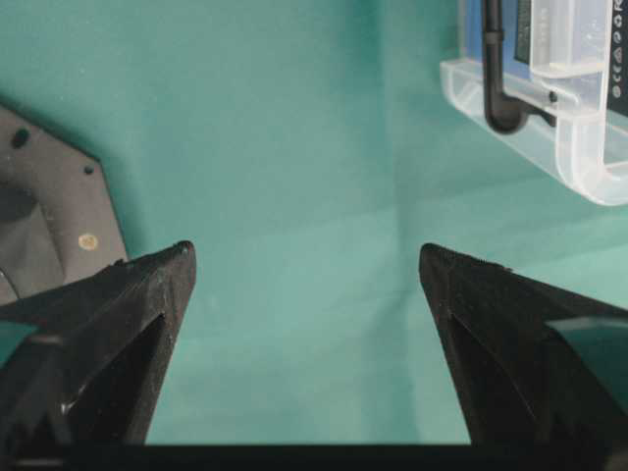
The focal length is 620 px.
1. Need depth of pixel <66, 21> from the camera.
34.5 centimetres or so.
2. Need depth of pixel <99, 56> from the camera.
35.6 centimetres or so.
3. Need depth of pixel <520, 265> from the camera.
46.9 centimetres or so.
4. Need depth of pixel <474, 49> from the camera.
37.2 centimetres or so.
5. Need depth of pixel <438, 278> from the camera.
14.8 centimetres or so.
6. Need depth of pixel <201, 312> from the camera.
43.7 centimetres or so.
